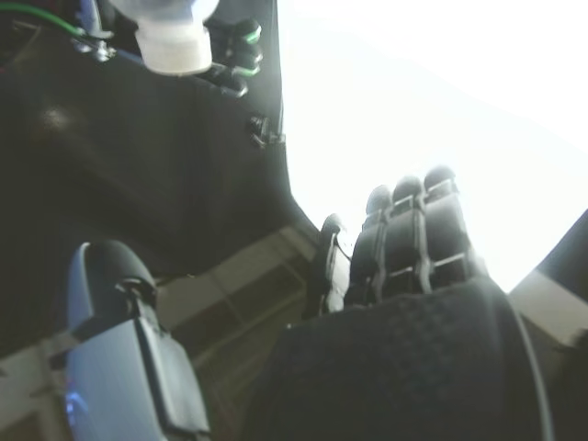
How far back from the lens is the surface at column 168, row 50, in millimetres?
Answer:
150
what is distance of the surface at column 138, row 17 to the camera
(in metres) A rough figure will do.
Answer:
0.14
